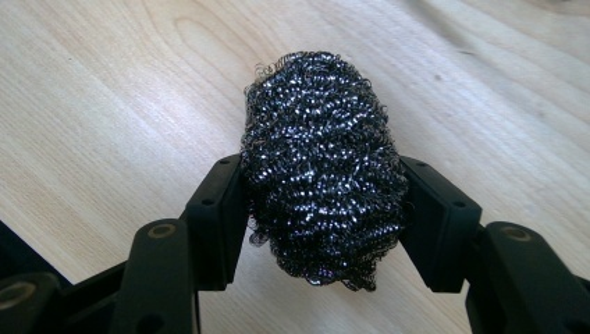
Physically, the dark steel-wool scouring ball is about 2.3 inches in length.
Edge to edge, the dark steel-wool scouring ball spans 1.6 inches.
